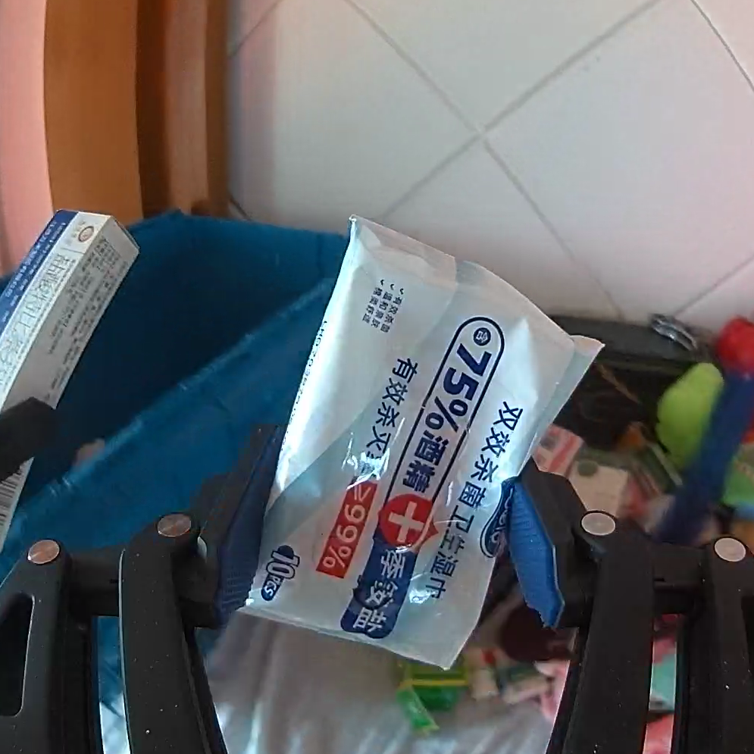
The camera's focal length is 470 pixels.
In reality, the wipes pack seen at 435,380 is 2.0 inches wide.
